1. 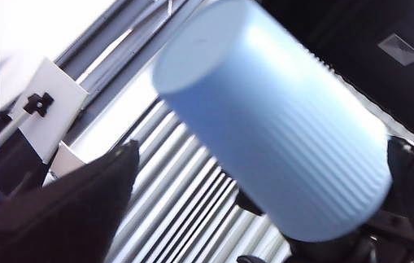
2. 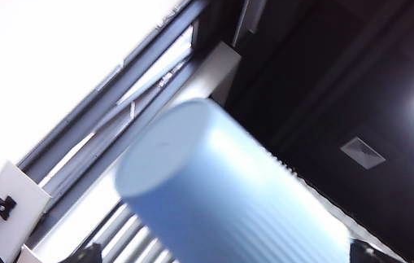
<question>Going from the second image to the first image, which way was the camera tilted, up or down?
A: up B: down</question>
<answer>B: down</answer>
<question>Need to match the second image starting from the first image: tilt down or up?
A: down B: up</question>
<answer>B: up</answer>
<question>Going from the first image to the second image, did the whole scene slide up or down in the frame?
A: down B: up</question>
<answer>A: down</answer>
